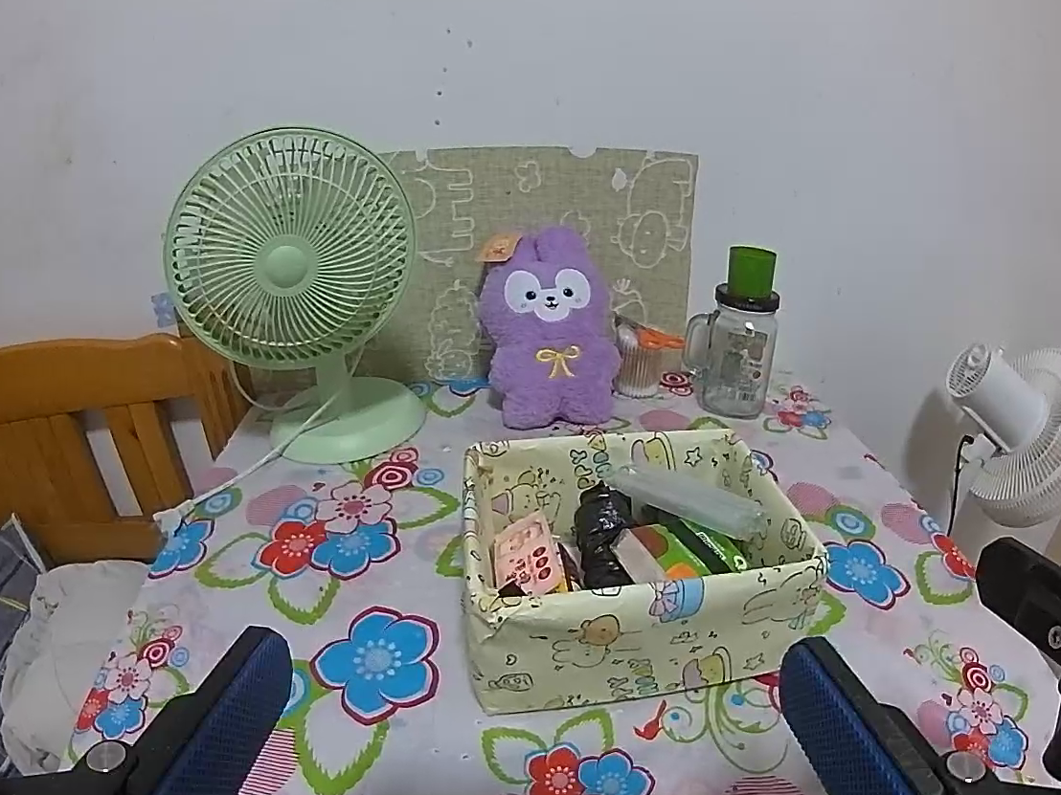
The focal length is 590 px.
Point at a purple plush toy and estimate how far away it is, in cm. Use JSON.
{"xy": [543, 306], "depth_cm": 59.3}
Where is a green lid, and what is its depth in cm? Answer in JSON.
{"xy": [751, 268], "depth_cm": 55.9}
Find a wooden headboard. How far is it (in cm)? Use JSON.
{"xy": [27, 414], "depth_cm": 63.5}
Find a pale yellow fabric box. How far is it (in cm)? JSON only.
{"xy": [580, 648], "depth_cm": 28.8}
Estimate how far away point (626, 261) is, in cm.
67.4
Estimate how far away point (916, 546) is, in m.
0.437
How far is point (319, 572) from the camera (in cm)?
43.0
